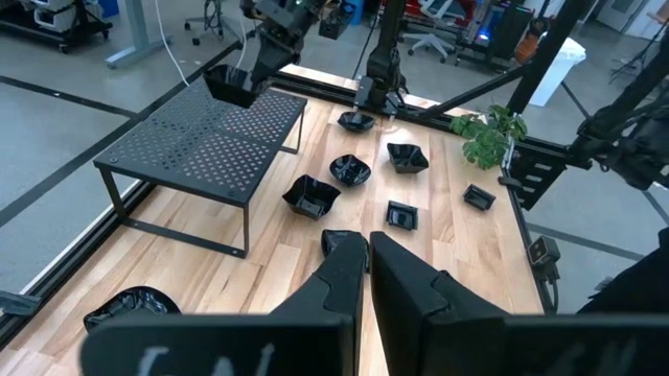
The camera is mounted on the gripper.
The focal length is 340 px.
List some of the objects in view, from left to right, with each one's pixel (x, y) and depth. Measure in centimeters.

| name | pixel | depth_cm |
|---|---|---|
| black metal rack | [19, 24] | 238.0 |
| black metal rack | [197, 142] | 51.3 |
| small black rectangular dish | [228, 84] | 49.6 |
| small black rectangular dish | [397, 214] | 66.6 |
| small black rectangular dish | [475, 195] | 75.2 |
| green potted plant | [486, 146] | 79.9 |
| white trash bin | [571, 53] | 302.9 |

